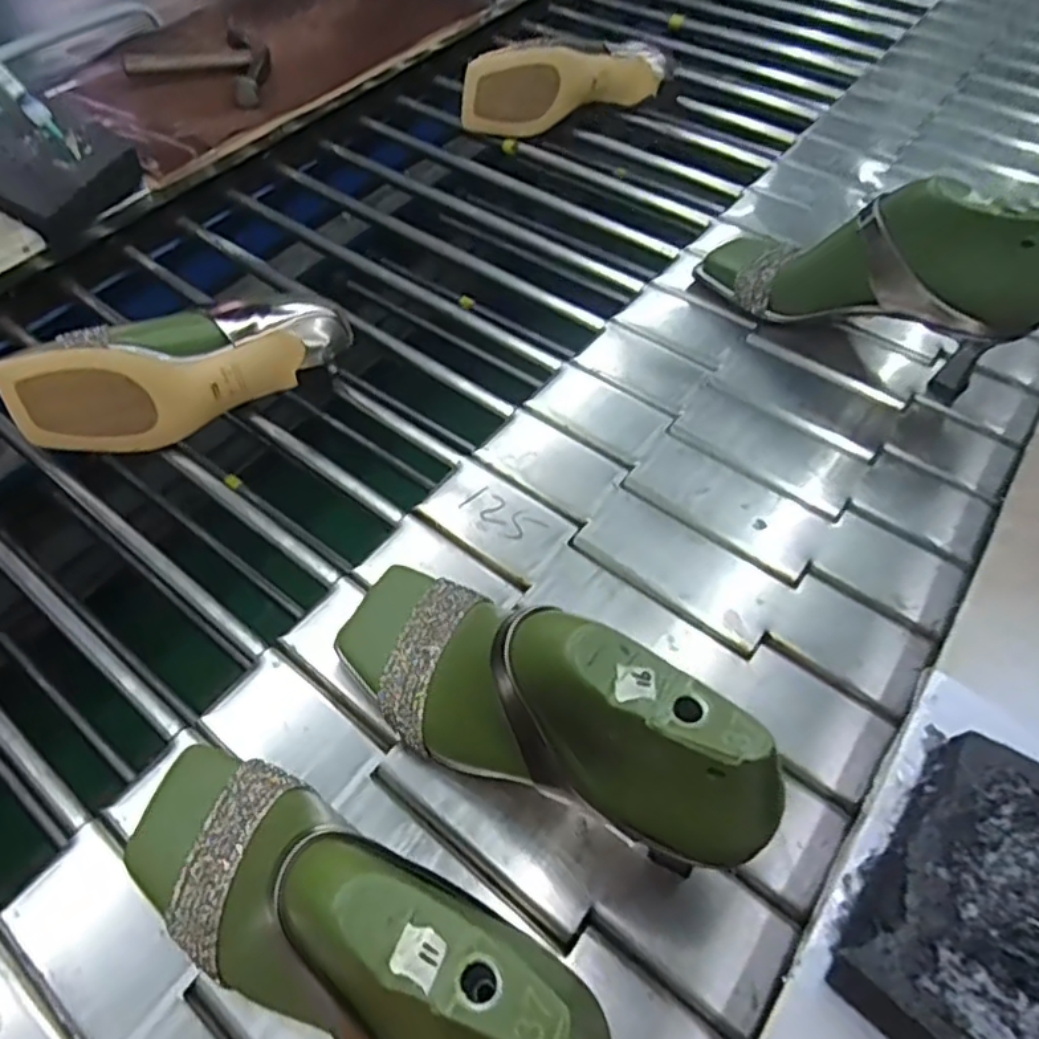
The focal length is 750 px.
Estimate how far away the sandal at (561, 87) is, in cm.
79.5
